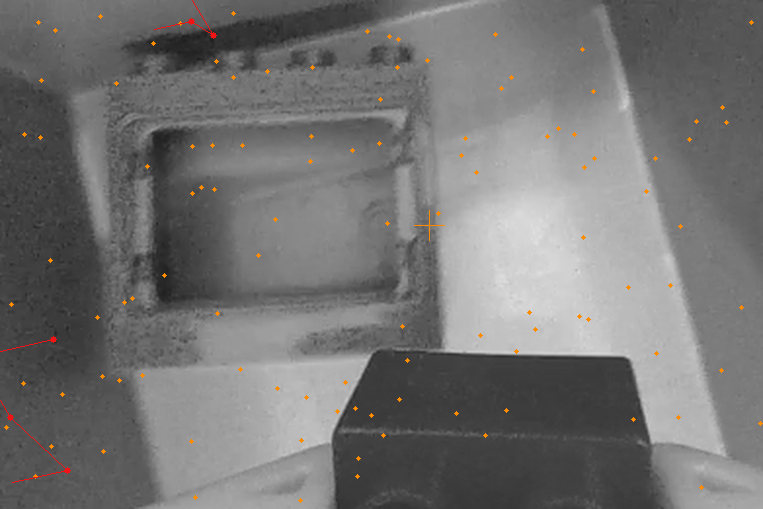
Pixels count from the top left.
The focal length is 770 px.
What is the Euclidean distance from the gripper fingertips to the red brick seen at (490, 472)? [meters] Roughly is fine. 0.02 m
